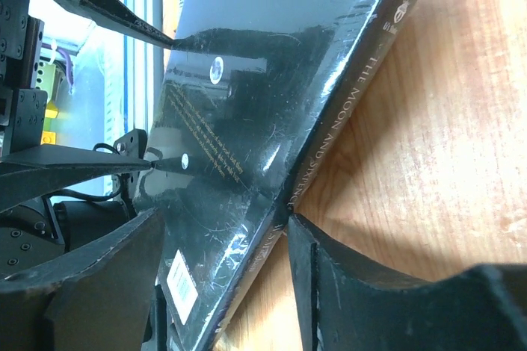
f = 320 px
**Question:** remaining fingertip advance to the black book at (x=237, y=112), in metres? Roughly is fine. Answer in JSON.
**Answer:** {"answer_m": 0.04}

